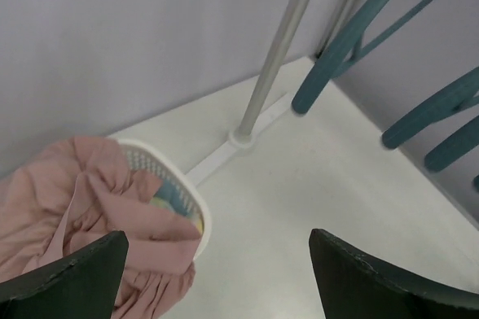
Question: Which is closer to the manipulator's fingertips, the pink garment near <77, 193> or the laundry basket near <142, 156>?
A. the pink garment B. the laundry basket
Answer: A.

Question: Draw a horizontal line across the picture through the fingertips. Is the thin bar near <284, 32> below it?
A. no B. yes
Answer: A.

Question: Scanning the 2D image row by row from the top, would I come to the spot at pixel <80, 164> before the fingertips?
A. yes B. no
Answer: A.

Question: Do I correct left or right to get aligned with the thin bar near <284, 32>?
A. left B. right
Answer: B.

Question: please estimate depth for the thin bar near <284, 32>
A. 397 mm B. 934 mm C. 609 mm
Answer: A.

